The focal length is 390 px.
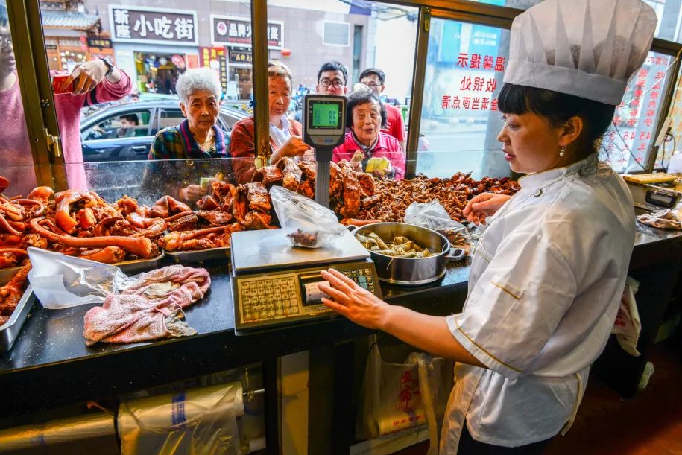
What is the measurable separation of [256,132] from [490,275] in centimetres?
277

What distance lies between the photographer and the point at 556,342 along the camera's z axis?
1098mm

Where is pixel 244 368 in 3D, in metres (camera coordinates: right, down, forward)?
(-0.43, 0.63, 1.77)

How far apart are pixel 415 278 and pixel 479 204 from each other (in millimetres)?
478

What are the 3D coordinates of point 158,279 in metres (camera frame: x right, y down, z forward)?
(-0.70, 0.20, 1.52)

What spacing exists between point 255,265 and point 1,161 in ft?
8.82

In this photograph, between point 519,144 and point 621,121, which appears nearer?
point 519,144

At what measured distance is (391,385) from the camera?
6.79 ft

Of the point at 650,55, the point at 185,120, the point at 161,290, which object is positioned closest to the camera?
the point at 161,290

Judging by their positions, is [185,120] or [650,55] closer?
[185,120]

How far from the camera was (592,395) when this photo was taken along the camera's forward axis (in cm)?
292

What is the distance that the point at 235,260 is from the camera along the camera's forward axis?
1.36 m

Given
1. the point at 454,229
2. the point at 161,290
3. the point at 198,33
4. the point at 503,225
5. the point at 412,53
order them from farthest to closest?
the point at 198,33, the point at 412,53, the point at 454,229, the point at 161,290, the point at 503,225

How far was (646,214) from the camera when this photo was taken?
2726 millimetres

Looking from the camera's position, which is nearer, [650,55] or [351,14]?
[650,55]

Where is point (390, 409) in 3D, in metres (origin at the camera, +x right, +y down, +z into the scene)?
(0.26, 0.97, 2.12)

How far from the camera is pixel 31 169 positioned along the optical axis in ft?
6.71

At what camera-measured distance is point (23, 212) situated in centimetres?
170

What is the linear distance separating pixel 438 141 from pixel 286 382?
17.5 feet

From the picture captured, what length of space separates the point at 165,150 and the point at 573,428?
3429 millimetres

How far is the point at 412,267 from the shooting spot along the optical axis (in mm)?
1529

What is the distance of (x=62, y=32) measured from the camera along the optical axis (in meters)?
6.35

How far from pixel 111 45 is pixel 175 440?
7308mm
